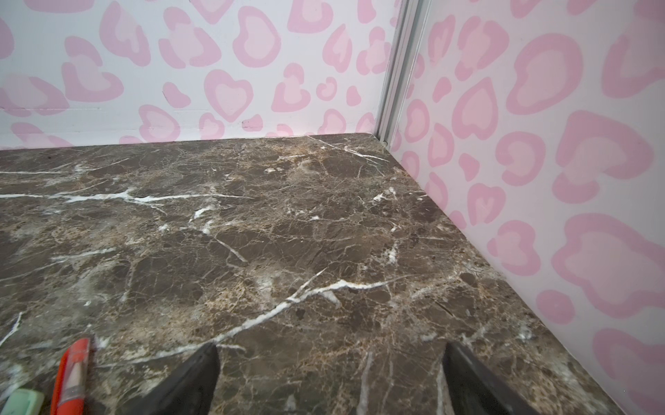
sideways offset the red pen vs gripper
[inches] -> left: 6.2 inches
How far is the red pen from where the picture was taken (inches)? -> 5.6 inches
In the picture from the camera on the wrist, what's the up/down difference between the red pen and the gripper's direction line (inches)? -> down: 2.6 inches
